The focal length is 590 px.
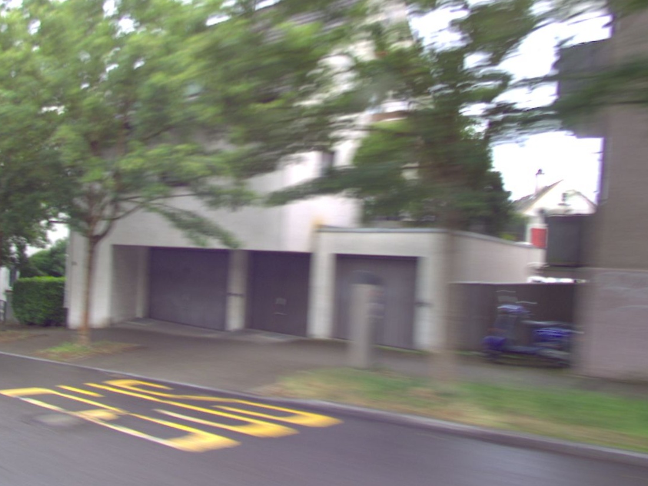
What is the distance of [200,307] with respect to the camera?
18.0m

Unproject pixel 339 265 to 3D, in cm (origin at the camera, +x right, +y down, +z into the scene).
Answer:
(36, 55, 1512)

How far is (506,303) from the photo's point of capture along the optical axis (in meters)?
12.5

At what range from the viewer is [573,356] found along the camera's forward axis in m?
11.0

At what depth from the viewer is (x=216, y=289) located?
17.6m

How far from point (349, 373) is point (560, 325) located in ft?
13.2

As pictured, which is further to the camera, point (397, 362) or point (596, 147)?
point (397, 362)

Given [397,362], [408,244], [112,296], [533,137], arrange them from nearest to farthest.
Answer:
[533,137] < [397,362] < [408,244] < [112,296]

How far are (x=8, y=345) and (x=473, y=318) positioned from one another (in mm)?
12473

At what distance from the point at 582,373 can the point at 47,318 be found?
1791 cm

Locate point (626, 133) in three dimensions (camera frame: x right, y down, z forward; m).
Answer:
(4.70, -1.66, 10.18)

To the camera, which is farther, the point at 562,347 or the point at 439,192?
the point at 562,347

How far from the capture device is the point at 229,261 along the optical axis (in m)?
17.4

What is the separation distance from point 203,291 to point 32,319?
8206mm

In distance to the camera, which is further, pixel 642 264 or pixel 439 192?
pixel 642 264

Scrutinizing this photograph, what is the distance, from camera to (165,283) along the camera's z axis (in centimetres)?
1907

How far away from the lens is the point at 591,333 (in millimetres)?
10176

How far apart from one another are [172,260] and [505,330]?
1118 cm

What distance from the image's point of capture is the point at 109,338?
657 inches

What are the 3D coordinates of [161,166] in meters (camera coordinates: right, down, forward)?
(-3.11, -1.42, 11.00)

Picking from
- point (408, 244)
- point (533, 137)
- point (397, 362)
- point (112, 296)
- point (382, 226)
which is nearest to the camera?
point (533, 137)

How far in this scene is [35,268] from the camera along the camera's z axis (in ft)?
78.9

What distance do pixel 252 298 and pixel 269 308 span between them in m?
0.69
